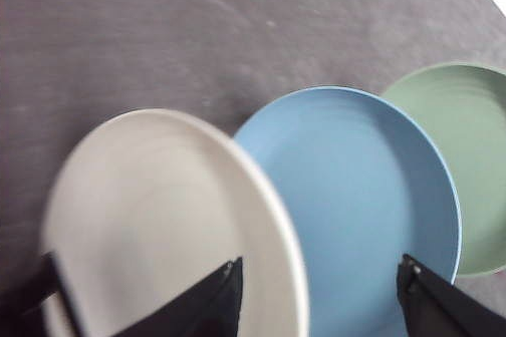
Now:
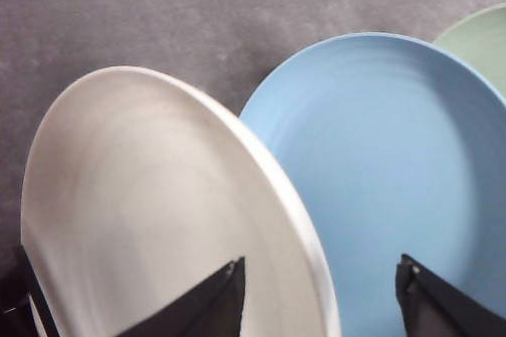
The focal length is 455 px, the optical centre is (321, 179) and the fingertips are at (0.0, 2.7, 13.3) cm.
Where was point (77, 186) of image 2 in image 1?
[98, 204]
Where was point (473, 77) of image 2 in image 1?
[410, 124]
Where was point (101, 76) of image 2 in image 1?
[129, 116]
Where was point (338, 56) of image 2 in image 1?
[308, 104]
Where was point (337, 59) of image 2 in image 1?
[307, 106]
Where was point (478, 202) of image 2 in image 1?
[414, 219]
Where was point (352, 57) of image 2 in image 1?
[319, 105]
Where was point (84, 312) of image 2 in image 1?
[92, 312]
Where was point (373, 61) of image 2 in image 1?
[335, 109]
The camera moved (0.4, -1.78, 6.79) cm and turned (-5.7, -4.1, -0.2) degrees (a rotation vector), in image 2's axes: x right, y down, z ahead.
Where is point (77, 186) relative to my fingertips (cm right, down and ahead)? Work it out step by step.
In image 1: (98, 204)
Lens distortion: small
Corrected for the turn = (98, 204) rotated by (5.7, 4.1, 0.2) degrees = (137, 158)
Parallax in x = 137 - 77 = 60 px
Pixels from centre = 137 - 321 = -184 px
Depth = (focal length × move right - pixels from centre × move ahead) / parallax = (455 × 0.4 - (-184) × 6.79) / 60 = (182 - (-1249.36)) / 60 = 1431.36 / 60 = 23.9 cm
Right of the camera = (x - centre x) × depth / focal length = (77 - 321) × 23.9 / 455 = -12.8 cm
Down from the camera = (y - centre y) × depth / focal length = (186 - 179) × 23.9 / 455 = 0.4 cm
Offset = (right, down, depth) - fingertips = (-12.8, 0.4, 23.9) - (0.0, 2.7, 13.3) = (-12.8, -2.3, 10.6) cm
Between the fingers? no
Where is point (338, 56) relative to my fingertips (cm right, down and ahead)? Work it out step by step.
In image 1: (308, 104)
Lens distortion: small
Corrected for the turn = (308, 104) rotated by (5.7, 4.1, 0.2) degrees = (341, 57)
Parallax in x = 341 - 338 = 3 px, too small to triangulate
Depth ≈ 27.2 cm
Right of the camera = (x - centre x) × depth / focal length = (338 - 321) × 27.2 / 455 = 1.0 cm
Down from the camera = (y - centre y) × depth / focal length = (56 - 179) × 27.2 / 455 = -7.4 cm
Offset = (right, down, depth) - fingertips = (1.0, -7.4, 27.2) - (0.0, 2.7, 13.3) = (1.0, -10.1, 13.9) cm
Between the fingers? no
